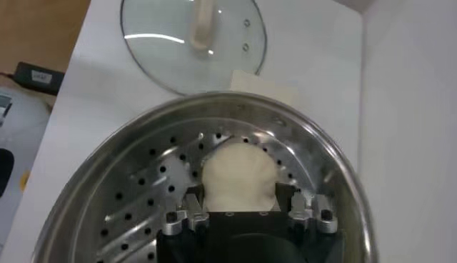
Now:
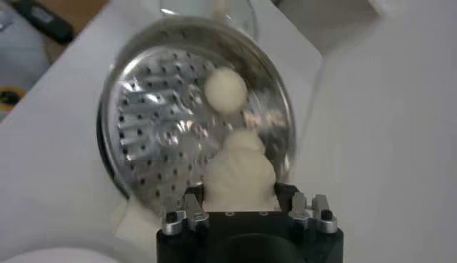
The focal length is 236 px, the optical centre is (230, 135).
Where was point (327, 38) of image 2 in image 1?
out of view
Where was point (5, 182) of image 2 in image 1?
out of view
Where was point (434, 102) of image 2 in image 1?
out of view
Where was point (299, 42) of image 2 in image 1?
[325, 10]
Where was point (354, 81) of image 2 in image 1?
[427, 44]
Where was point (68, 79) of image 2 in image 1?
[49, 199]
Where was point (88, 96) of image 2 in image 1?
hidden
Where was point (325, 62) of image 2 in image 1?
[368, 22]
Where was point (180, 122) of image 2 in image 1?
hidden
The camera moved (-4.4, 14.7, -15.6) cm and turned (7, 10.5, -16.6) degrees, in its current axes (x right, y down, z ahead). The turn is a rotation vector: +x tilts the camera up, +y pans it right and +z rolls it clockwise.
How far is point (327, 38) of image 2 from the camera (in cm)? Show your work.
Same point in image 1: out of view, so can't triangulate
Depth by eye: about 92.4 cm
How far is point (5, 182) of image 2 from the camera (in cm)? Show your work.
Same point in image 1: out of view, so can't triangulate
Depth by eye: about 36.8 cm
